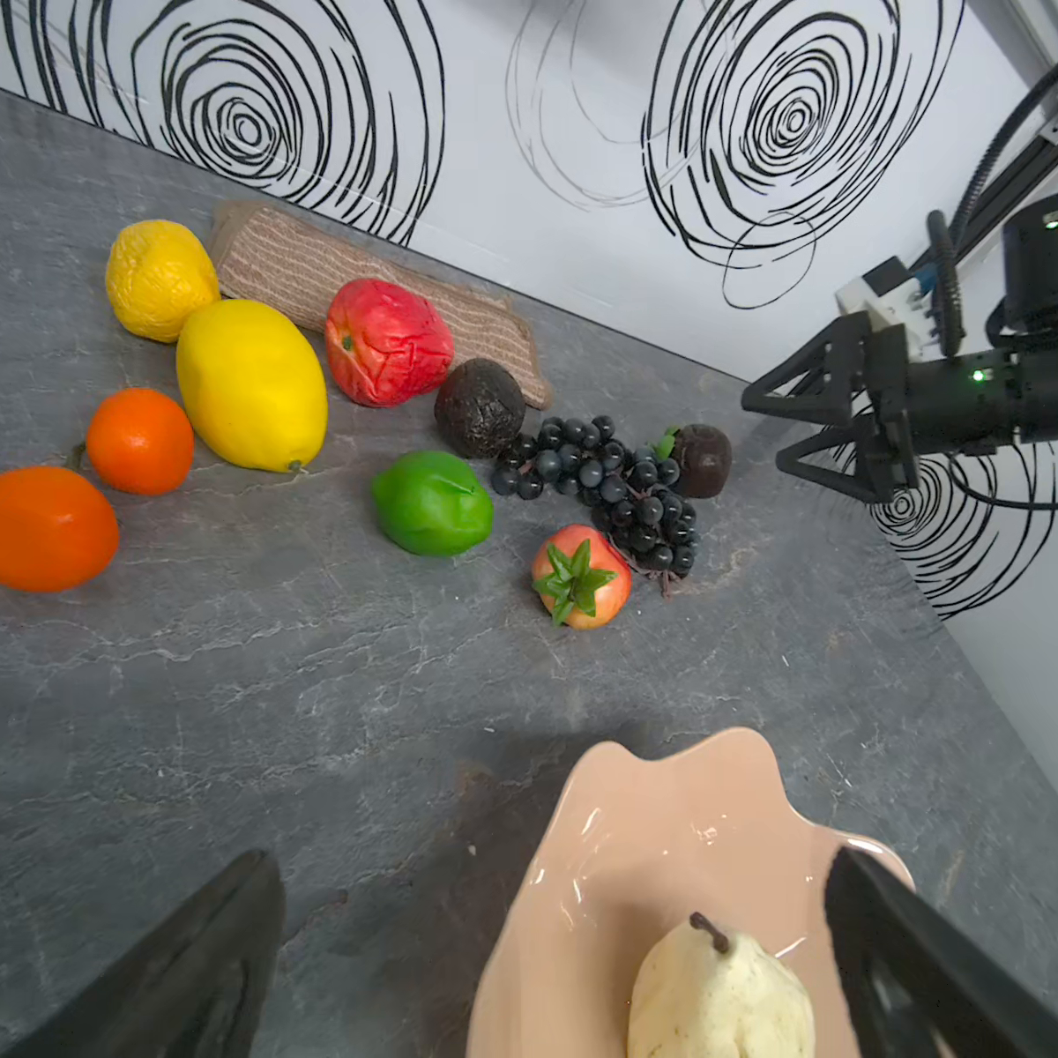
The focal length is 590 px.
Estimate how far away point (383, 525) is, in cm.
33.3
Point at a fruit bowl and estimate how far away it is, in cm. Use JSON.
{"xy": [677, 835], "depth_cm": 28.1}
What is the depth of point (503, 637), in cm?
33.3
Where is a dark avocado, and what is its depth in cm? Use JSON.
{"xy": [477, 406], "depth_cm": 36.8}
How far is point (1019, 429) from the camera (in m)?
0.36
